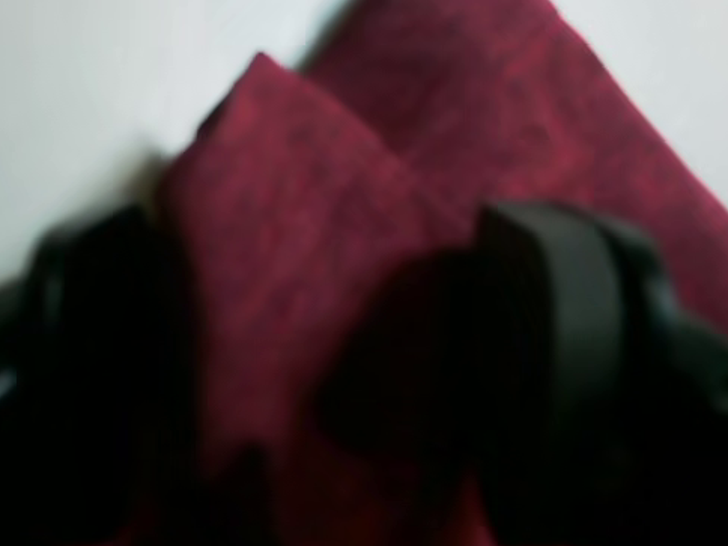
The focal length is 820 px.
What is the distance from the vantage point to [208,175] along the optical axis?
4.07 inches

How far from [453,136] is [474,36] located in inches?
0.67

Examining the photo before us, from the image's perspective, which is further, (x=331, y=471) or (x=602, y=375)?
(x=331, y=471)

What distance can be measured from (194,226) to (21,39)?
0.156 ft

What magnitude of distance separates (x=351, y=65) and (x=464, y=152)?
0.89 inches

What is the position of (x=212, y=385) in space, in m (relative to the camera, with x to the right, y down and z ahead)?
(-0.019, 0.014, 0.100)

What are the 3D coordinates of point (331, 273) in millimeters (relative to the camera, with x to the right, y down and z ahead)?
(-4, 0, 109)

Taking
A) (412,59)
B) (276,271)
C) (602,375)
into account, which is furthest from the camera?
(412,59)

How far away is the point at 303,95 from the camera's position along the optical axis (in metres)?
0.11

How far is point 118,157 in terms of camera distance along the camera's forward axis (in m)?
0.13

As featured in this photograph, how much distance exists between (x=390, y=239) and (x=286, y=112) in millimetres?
22

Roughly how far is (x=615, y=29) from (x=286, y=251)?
102 millimetres

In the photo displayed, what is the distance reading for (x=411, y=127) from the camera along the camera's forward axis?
0.13 metres

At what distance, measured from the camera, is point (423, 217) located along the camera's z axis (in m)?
0.12

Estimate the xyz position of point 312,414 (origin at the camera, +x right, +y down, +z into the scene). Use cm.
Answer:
(-0.7, 1.8, 10.5)

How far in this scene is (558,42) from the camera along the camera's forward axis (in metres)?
0.14

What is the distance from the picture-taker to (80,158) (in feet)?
0.40

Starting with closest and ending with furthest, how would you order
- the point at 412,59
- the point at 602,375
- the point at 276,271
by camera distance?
the point at 602,375 → the point at 276,271 → the point at 412,59

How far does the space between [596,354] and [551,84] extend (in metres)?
0.07

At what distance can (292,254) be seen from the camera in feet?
0.35

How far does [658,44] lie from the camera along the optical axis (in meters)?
0.18

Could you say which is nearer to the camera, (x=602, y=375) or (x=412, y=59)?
(x=602, y=375)
